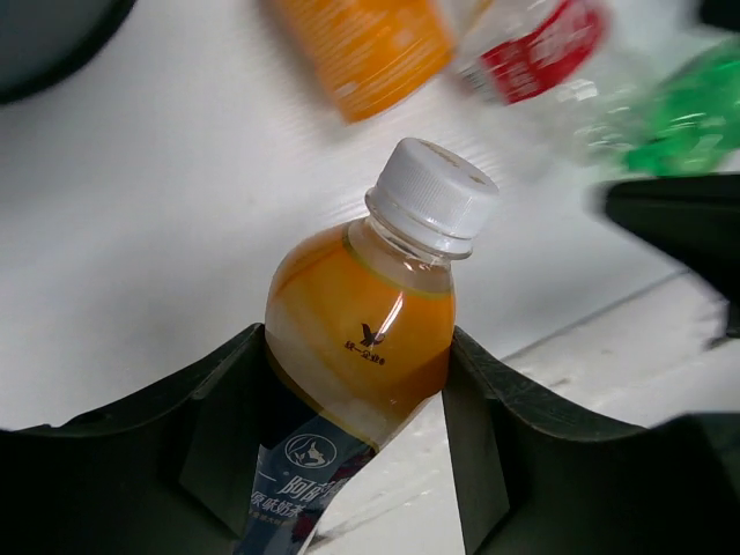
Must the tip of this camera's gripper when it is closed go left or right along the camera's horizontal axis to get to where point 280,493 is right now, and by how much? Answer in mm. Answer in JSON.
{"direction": "left", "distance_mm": 23}

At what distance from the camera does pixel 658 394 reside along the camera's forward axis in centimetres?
44.1

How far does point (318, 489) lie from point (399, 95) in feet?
0.518

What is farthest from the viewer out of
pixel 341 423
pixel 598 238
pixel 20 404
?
pixel 598 238

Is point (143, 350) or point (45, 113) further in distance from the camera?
point (143, 350)

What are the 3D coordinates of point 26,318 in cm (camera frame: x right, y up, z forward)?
(-19.0, -1.9, 24.4)

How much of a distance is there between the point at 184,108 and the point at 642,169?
27.9 cm

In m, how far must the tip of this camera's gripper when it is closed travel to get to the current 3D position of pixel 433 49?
0.129

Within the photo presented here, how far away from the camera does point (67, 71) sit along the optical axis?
20.3cm

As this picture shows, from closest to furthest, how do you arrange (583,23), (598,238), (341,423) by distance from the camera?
(341,423) < (583,23) < (598,238)

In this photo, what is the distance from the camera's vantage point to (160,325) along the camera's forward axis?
26.8 centimetres

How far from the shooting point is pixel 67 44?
19.0cm

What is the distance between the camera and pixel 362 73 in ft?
0.626

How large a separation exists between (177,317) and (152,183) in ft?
0.263

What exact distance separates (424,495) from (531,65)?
349mm

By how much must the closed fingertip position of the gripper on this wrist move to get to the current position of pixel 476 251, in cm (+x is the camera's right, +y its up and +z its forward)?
(7.7, 3.9, 16.1)

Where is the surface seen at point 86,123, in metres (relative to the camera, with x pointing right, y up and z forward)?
(-0.139, 0.078, 0.216)

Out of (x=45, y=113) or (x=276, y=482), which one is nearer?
(x=276, y=482)

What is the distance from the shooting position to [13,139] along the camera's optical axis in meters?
0.210

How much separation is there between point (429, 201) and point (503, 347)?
270 mm

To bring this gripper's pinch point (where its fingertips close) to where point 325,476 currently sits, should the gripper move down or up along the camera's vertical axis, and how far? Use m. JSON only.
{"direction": "down", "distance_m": 0.041}

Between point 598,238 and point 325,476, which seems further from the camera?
point 598,238

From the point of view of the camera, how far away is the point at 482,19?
8.36 inches

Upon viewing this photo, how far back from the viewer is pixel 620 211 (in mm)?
128

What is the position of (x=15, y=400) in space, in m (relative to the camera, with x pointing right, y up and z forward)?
(-0.209, -0.068, 0.261)

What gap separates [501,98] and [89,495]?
0.246m

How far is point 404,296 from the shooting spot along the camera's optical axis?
0.380 ft
